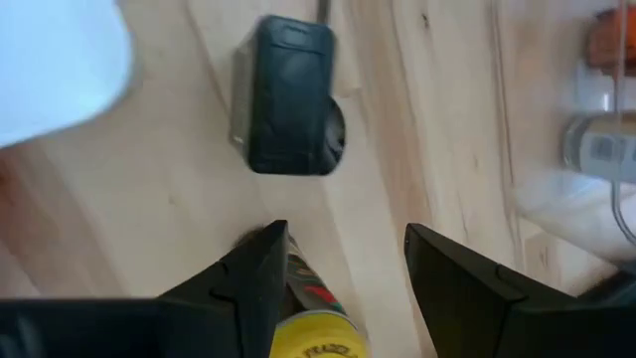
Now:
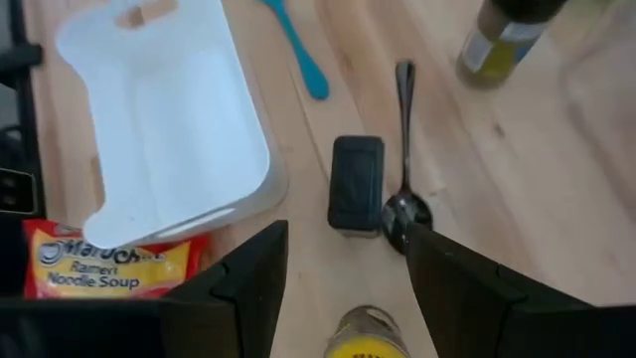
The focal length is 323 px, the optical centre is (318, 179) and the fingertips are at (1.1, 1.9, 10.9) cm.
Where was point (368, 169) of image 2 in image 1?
[311, 84]
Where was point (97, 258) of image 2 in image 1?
out of view
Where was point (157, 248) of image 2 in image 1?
out of view
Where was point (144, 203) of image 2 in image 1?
out of view
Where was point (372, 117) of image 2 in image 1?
out of view
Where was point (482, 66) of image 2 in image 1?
out of view
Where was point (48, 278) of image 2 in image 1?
out of view
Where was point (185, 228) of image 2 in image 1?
out of view
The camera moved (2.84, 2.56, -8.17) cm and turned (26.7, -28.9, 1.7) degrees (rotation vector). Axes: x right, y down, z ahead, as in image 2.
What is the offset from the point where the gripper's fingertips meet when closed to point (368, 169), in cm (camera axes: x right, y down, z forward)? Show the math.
Same point in image 1: (311, 84)
Lens distortion: small
With the camera's turn undone = (311, 84) rotated by (-26.7, 28.9, -1.7) degrees = (487, 237)
Disparity in x = 487 − 368 = 119 px
Pixels from centre = 487 − 318 = 169 px
Depth = (focal length × move right − pixels from centre × move ahead) ÷ disparity = (323 × 2.84 − 169 × (-8.17)) ÷ 119 = (917.32 − (-1380.73)) ÷ 119 = 2298.05 ÷ 119 = 19.3 cm
Right of the camera = (x − centre x) × depth ÷ focal length = (368 − 318) × 19.3 ÷ 323 = 3.0 cm
Down from the camera = (y − centre y) × depth ÷ focal length = (169 − 179) × 19.3 ÷ 323 = -0.6 cm
Offset = (right, down, depth) − fingertips = (3.0, -0.6, 19.3) − (1.1, 1.9, 10.9) = (1.9, -2.5, 8.4) cm
If I closed now, would that point be between the fingertips? no
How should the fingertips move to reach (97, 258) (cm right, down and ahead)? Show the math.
Same point in image 1: out of view, so can't triangulate
Estimated depth ≈ 25.2 cm
Right of the camera ≈ -17.4 cm
Down from the camera ≈ 6.2 cm
Offset = (right, down, depth) − fingertips = (-17.4, 6.2, 25.2) − (1.1, 1.9, 10.9) = (-18.5, 4.3, 14.3) cm
If I closed now, would that point be between the fingertips? no
